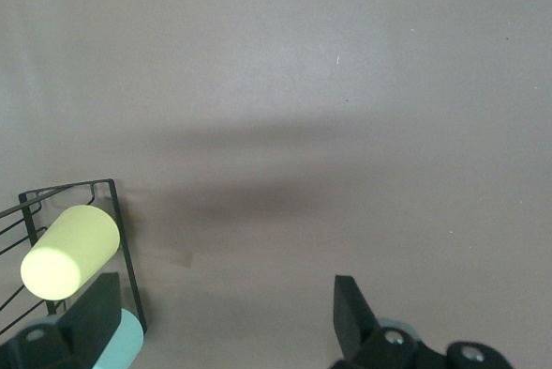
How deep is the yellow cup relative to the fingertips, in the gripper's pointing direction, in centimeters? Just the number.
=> 19.3
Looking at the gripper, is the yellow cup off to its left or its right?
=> left
